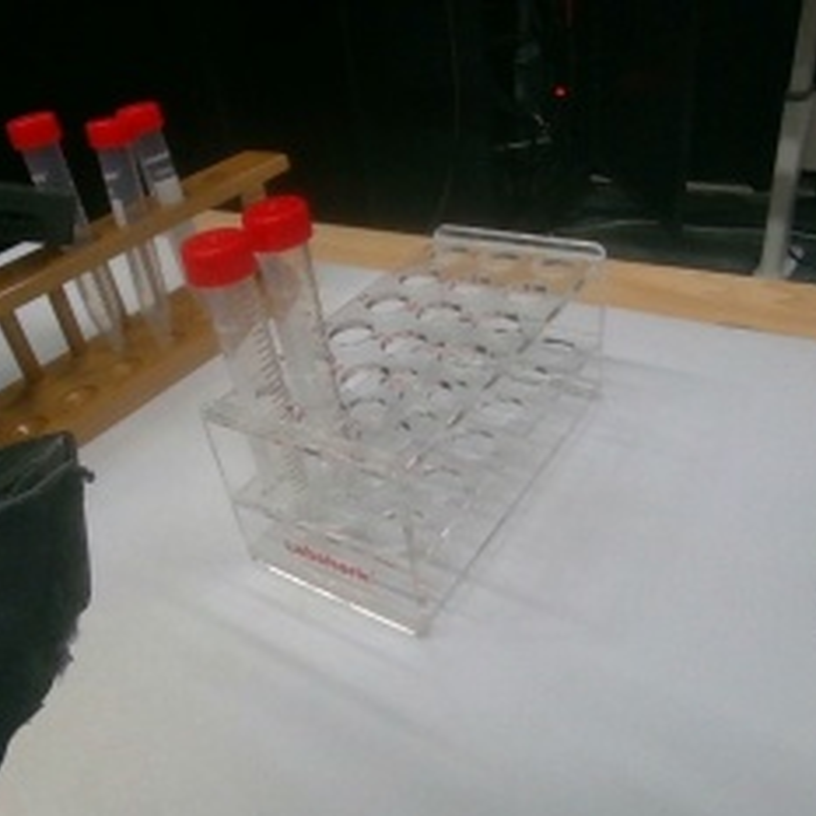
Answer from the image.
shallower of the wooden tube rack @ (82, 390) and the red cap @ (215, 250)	the red cap
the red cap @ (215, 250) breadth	0.020m
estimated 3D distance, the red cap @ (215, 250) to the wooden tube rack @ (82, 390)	0.207m
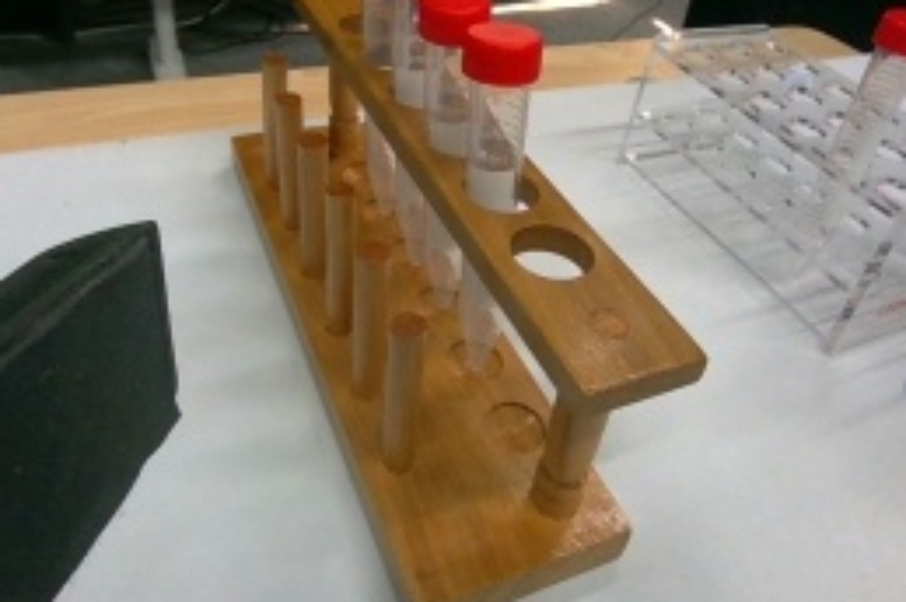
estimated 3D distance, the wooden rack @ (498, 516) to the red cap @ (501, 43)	0.131m
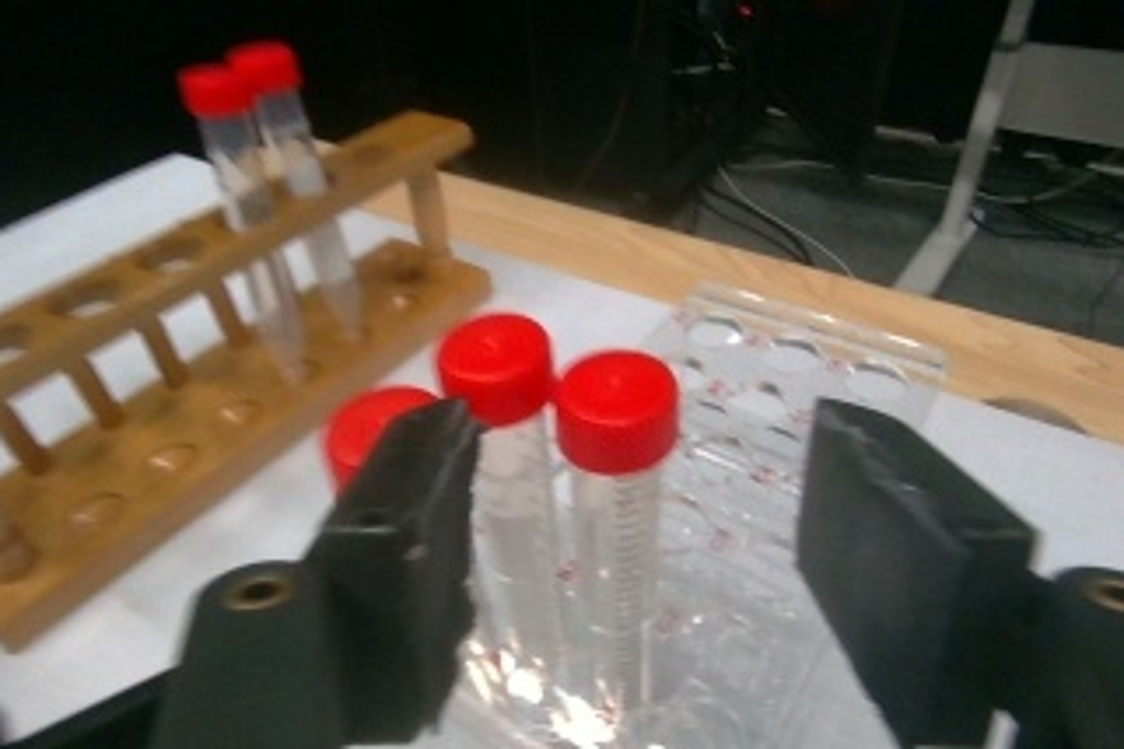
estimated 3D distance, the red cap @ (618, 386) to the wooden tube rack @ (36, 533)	0.233m
